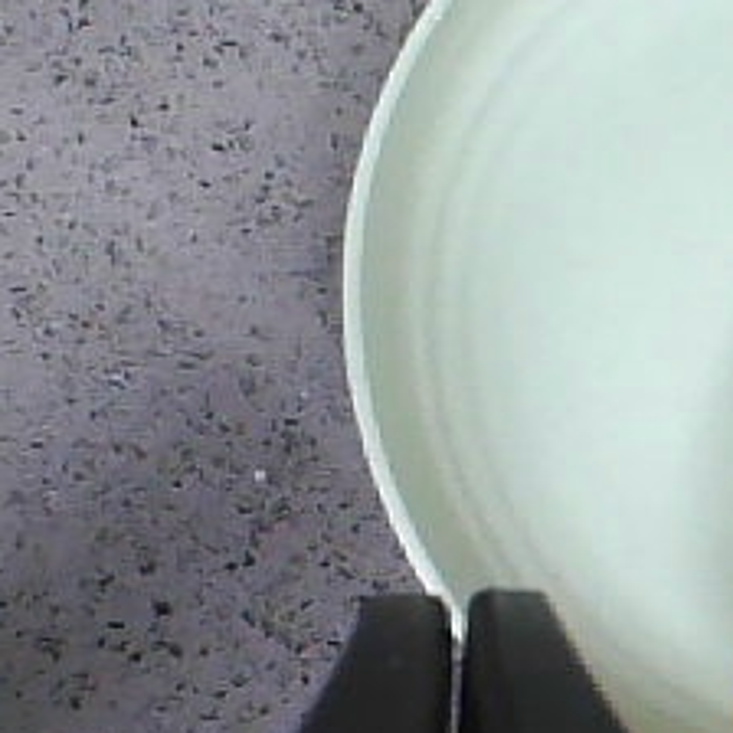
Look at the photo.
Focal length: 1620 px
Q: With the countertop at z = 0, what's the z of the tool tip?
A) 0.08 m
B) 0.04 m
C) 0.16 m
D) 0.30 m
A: C)
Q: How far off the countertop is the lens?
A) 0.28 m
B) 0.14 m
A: A)
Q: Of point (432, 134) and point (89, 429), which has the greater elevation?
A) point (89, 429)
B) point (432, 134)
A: B)
